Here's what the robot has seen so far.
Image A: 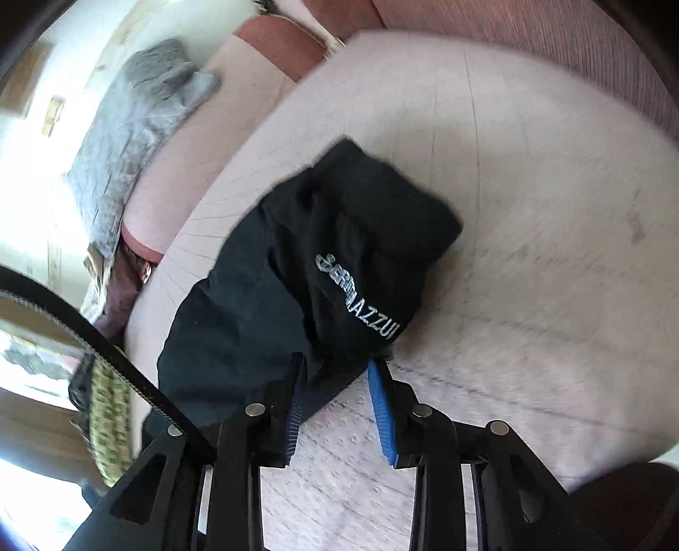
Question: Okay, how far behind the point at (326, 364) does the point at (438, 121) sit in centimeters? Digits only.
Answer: 4.1

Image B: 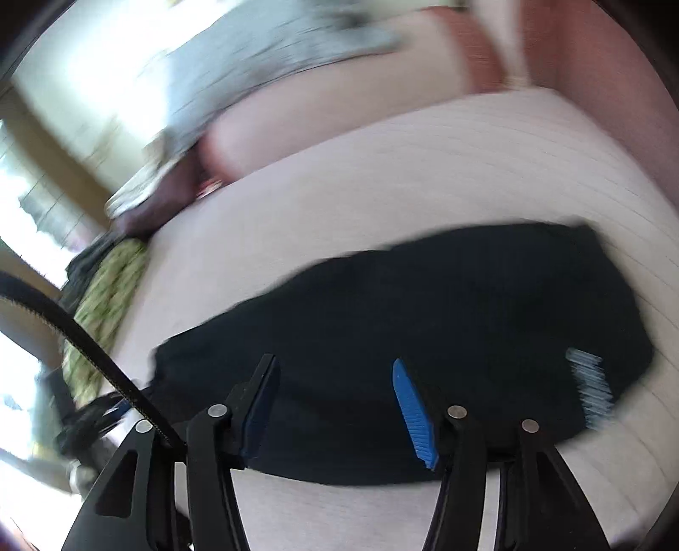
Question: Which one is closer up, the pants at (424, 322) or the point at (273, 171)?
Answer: pants at (424, 322)

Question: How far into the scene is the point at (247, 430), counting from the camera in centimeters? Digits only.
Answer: 6.7

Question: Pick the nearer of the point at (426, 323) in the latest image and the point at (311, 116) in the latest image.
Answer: point at (426, 323) in the latest image

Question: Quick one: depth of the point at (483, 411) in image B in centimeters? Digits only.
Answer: 12.1

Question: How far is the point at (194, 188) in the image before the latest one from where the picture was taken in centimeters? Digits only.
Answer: 56.6

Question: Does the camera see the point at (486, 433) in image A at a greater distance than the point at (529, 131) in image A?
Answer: No.

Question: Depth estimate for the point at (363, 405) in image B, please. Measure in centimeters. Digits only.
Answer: 16.3

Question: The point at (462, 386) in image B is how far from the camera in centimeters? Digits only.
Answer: 13.7

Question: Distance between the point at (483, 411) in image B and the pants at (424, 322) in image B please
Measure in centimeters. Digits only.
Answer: 7.4

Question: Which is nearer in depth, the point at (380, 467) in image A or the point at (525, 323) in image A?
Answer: point at (525, 323) in image A

